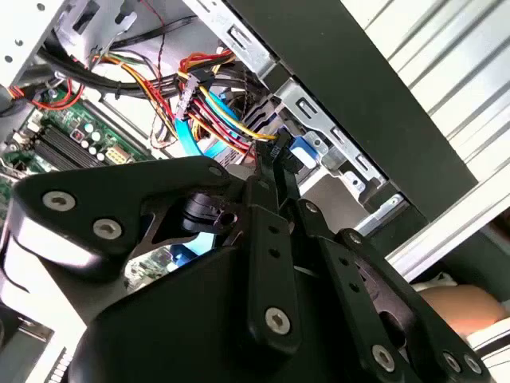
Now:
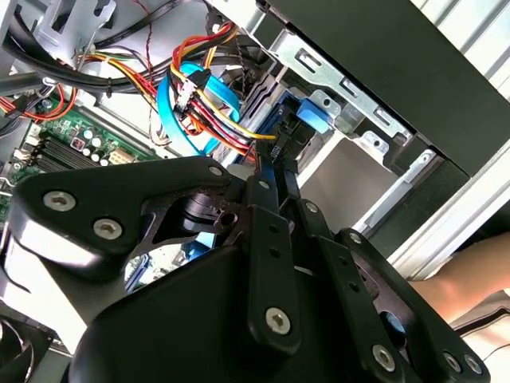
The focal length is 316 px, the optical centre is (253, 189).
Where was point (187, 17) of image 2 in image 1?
[198, 33]
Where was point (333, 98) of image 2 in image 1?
[323, 140]
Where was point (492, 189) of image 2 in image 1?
[453, 226]
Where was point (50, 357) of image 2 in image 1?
[18, 337]
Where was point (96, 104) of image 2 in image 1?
[100, 100]
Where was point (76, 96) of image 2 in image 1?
[83, 91]
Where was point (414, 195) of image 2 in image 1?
[381, 231]
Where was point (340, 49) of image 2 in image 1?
[334, 103]
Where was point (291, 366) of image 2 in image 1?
on the gripper
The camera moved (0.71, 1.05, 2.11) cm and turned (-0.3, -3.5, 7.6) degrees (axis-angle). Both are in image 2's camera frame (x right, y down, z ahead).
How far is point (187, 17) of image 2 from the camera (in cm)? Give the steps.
Match in image 1: (198, 33)
Lens distortion: small
With the camera's turn undone = (198, 33) rotated by (0.3, 3.5, -7.6) degrees = (198, 40)
Disparity in y = 40 − 17 = 23 px
Pixels from centre = 40 − 189 = -149 px
Depth = (focal length × move down − pixels from centre × move ahead) / disparity = (316 × 1.05 − (-149) × 2.11) / 23 = (331.8 − (-314.39)) / 23 = 646.19 / 23 = 28.1 cm
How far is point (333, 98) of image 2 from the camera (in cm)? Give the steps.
Match in image 1: (323, 140)
Lens distortion: small
With the camera's turn undone = (323, 140) rotated by (0.3, 3.5, -7.6) degrees = (336, 127)
Disparity in y = 127 − 98 = 29 px
Pixels from centre = 127 − 189 = -62 px
Depth = (focal length × move down − pixels from centre × move ahead) / disparity = (316 × 1.05 − (-62) × 2.11) / 29 = (331.8 − (-130.82)) / 29 = 462.62 / 29 = 16.0 cm
